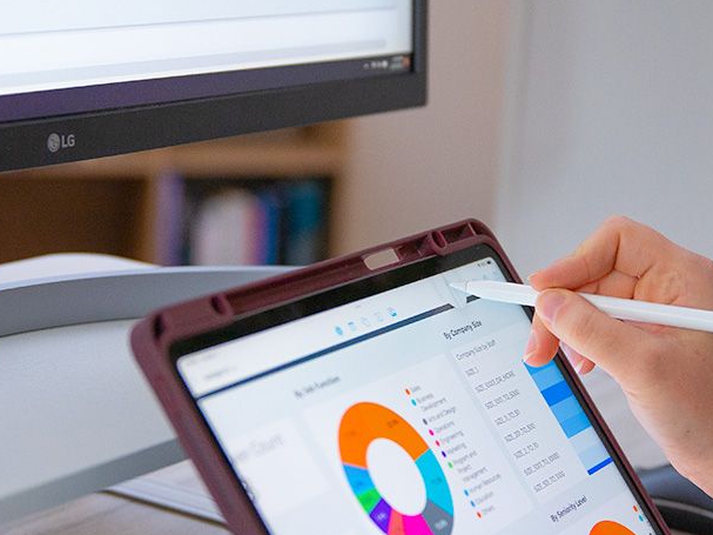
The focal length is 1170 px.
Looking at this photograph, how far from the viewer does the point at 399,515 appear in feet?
1.49

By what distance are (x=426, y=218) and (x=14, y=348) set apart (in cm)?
190

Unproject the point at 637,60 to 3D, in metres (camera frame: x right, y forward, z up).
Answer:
(0.27, 1.12, 0.20)

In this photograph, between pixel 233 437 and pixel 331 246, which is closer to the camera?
pixel 233 437

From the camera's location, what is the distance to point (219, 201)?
2178 millimetres

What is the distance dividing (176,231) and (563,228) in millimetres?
1112

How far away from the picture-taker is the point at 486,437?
500 mm

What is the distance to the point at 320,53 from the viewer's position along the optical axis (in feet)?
2.19

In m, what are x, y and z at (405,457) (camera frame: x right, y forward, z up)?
(0.02, 0.47, -0.07)

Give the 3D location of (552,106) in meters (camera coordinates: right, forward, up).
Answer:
(0.20, 1.19, 0.16)

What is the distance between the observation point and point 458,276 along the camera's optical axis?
21.3 inches

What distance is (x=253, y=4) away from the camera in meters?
0.61

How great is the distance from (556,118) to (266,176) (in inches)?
43.5

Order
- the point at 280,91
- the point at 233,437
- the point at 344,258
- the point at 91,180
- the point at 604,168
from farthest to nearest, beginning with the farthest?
the point at 91,180
the point at 604,168
the point at 280,91
the point at 344,258
the point at 233,437

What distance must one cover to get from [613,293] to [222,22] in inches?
9.7

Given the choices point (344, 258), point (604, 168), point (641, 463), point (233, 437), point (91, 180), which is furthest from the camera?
point (91, 180)

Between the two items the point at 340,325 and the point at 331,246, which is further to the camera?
the point at 331,246

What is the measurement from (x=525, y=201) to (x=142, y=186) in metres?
1.12

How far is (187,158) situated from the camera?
2130 millimetres

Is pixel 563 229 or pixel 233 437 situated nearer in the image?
pixel 233 437

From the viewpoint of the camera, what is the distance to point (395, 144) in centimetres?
234

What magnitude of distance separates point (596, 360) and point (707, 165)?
61 cm

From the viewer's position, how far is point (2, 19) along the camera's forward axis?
51cm
